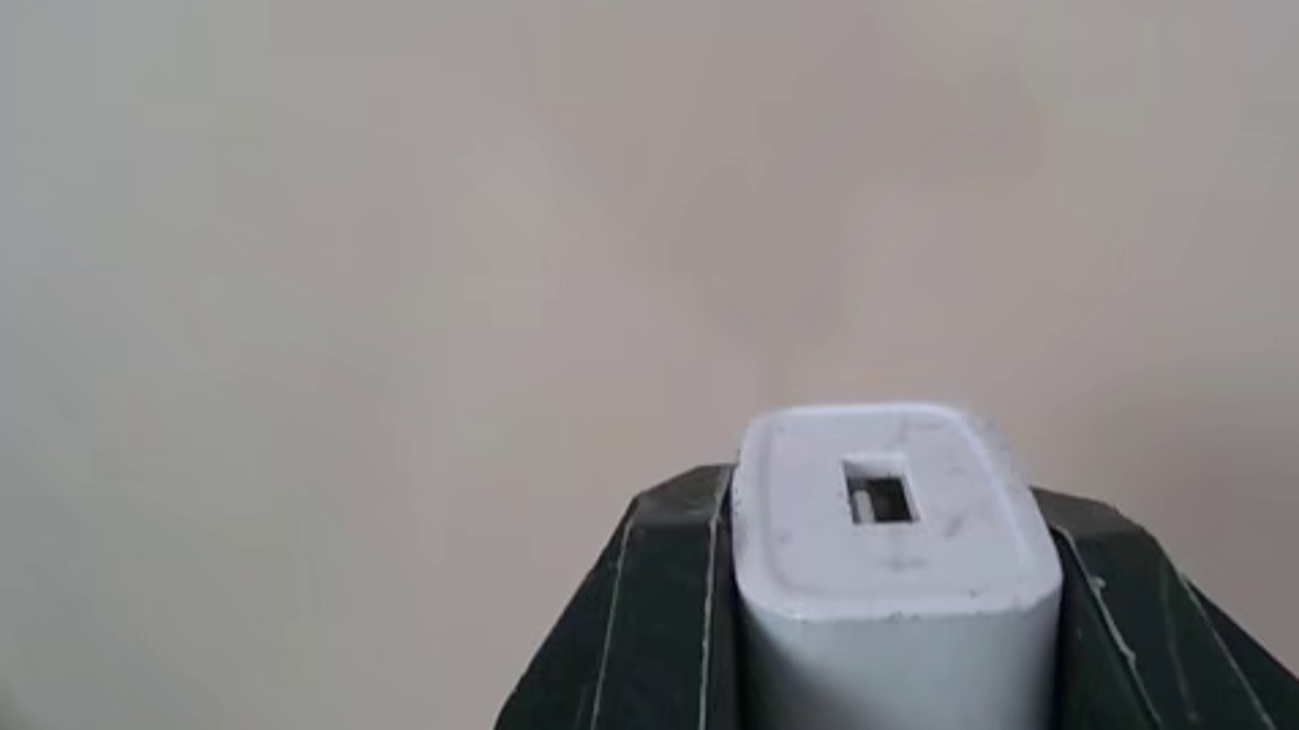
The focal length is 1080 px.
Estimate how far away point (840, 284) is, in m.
0.17
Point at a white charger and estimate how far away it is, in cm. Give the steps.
Location: (889, 622)
Opposite edges: (752, 712), (1051, 708)
Apparent span = sqrt((1051 - 752)^2 + (712 - 708)^2) = 299 px
Real span: about 2.1 cm
Distance = focal length * real span / apparent span = 1080 * 2.1 / 299 = 7.6 cm
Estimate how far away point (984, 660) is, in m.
0.07
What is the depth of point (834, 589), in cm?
7.1
